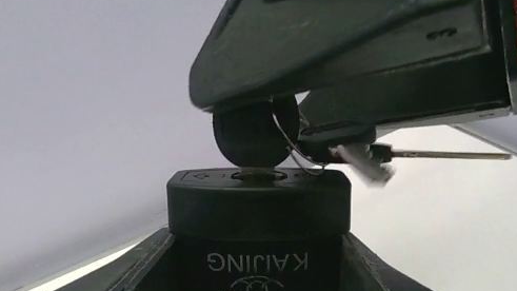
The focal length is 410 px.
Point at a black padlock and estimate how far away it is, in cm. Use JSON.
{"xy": [258, 236], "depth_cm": 11.7}
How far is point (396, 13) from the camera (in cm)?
7.2
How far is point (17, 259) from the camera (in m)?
0.519
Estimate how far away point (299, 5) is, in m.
0.098
